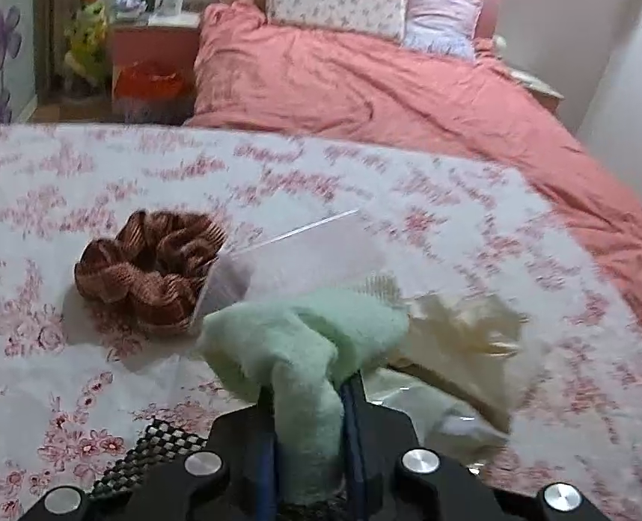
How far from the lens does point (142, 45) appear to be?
5.851 ft

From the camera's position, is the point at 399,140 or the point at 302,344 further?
the point at 399,140

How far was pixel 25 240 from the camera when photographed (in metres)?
0.263

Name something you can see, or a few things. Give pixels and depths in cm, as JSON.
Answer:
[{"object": "pale green sock", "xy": [301, 365], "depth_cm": 9.5}]

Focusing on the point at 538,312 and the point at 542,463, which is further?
the point at 538,312

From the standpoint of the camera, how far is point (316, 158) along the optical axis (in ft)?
1.395

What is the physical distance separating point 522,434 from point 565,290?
16.7cm

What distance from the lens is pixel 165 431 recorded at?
19.0 cm

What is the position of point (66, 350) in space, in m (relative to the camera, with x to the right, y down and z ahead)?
(-0.134, 0.047, 0.213)

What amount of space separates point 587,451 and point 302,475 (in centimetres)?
23.1

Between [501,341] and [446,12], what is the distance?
233.4cm

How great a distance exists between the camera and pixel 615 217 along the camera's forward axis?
3.736ft

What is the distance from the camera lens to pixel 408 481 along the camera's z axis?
0.070 m

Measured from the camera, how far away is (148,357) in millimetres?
224

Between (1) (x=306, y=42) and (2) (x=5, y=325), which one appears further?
(1) (x=306, y=42)

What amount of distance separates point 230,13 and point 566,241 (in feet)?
5.990

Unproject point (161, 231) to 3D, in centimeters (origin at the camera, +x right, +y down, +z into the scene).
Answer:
(-9.2, -1.7, 25.7)

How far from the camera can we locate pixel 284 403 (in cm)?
9.1
